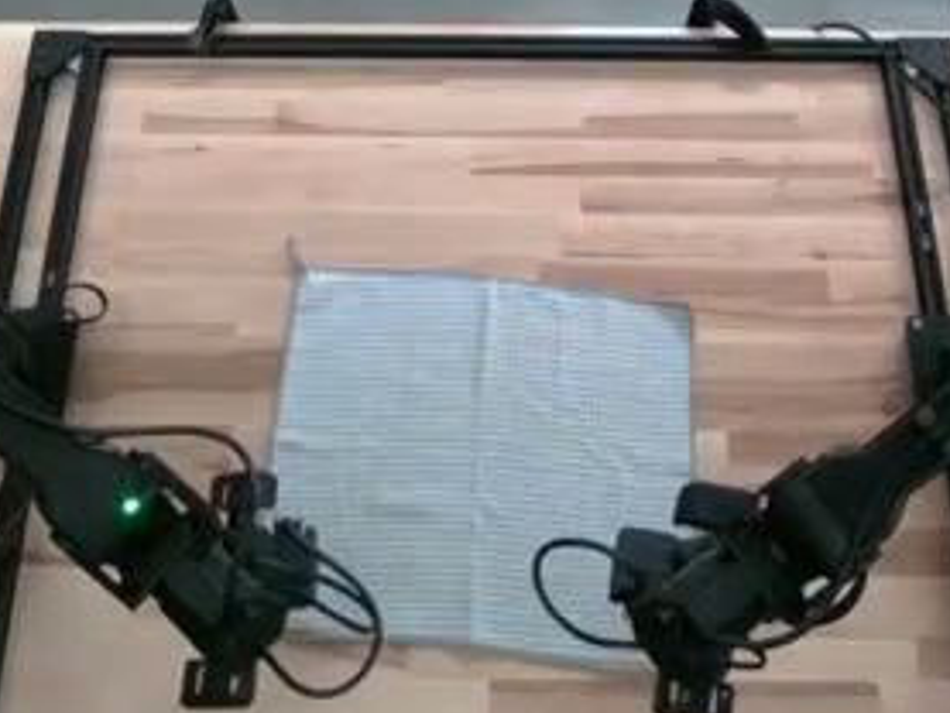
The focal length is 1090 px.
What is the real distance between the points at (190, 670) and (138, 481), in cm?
19.1
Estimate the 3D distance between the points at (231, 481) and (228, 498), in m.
0.014
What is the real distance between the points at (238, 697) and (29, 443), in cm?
25.3
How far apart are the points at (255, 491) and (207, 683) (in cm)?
14.6
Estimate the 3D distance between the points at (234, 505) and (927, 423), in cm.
52.3
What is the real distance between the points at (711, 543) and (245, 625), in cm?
33.3
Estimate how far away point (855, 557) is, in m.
0.666
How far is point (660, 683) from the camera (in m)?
0.774
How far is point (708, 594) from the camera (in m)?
0.681
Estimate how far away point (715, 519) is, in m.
0.857
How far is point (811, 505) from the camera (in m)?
0.679
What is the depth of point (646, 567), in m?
0.795
